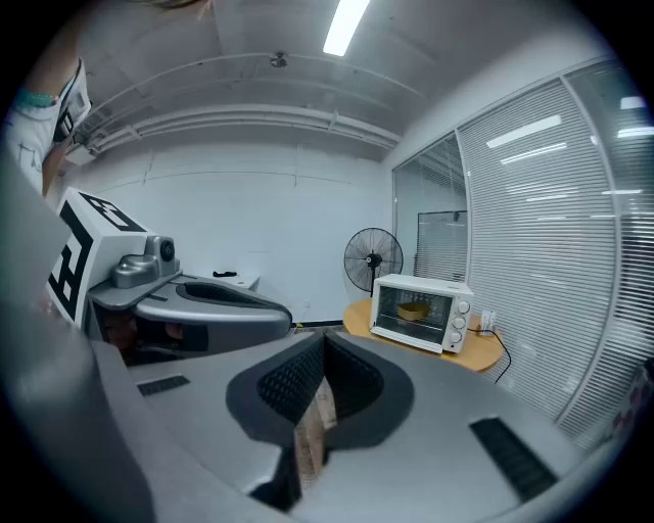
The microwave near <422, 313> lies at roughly 2.1 feet from the camera.
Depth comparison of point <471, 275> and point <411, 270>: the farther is point <411, 270>.
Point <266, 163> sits 6.2 feet from the camera.
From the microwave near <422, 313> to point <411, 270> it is 4.9 feet.
